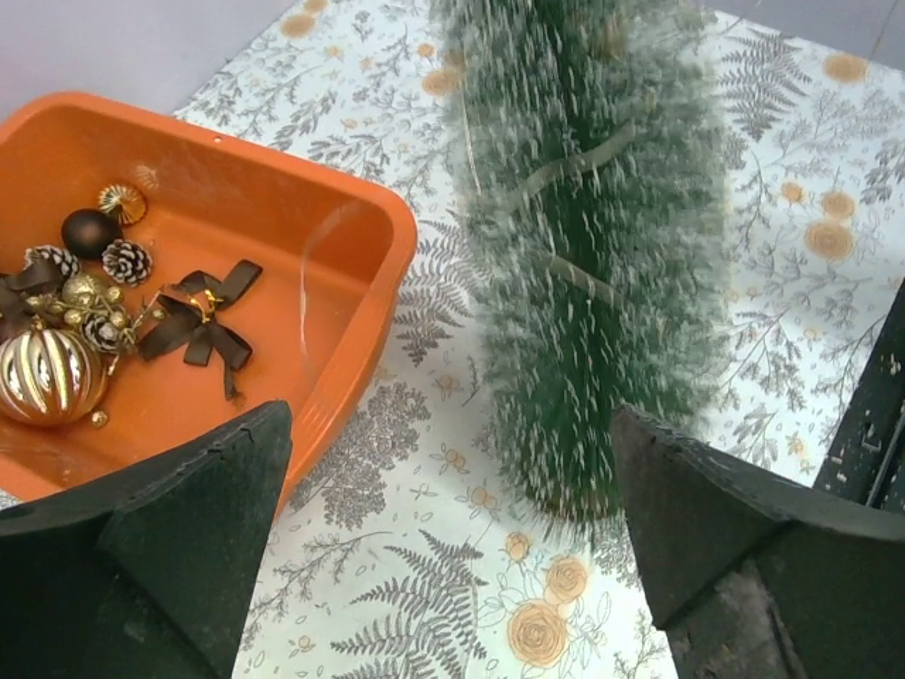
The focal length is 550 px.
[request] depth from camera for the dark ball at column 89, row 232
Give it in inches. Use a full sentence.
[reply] Measured from the camera, the dark ball at column 89, row 232 is 19.0 in away.
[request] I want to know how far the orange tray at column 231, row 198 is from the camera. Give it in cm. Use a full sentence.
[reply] The camera sees the orange tray at column 231, row 198 at a depth of 47.1 cm.
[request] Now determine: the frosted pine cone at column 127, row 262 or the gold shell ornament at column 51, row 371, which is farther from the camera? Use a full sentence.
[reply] Between the frosted pine cone at column 127, row 262 and the gold shell ornament at column 51, row 371, the greater distance from the camera belongs to the frosted pine cone.
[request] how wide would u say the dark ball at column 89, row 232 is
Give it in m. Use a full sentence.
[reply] Width-wise, the dark ball at column 89, row 232 comes in at 0.044 m.
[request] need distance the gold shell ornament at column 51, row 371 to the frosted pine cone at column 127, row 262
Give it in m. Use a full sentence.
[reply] The distance from the gold shell ornament at column 51, row 371 to the frosted pine cone at column 127, row 262 is 0.118 m.
